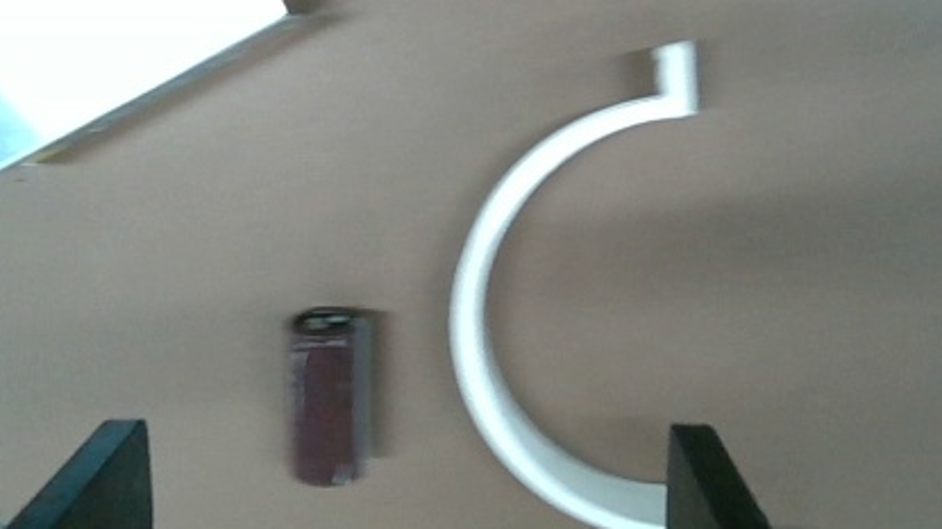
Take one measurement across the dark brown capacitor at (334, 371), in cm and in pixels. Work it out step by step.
Physical size ≈ 6.6 cm
Opposite edges: (334, 307), (334, 484)
Size in the image = 484 - 307 = 177 px
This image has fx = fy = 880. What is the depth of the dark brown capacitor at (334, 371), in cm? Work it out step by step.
Depth = focal length × physical size / size in the image = 880 × 6.6 / 177 = 32.8 cm
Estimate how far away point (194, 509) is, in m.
0.367
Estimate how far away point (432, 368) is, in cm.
34.8
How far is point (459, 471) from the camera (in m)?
0.354
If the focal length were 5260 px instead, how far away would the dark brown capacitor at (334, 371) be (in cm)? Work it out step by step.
Depth = focal length × physical size / size in the image = 5260 × 6.6 / 177 = 196.1 cm
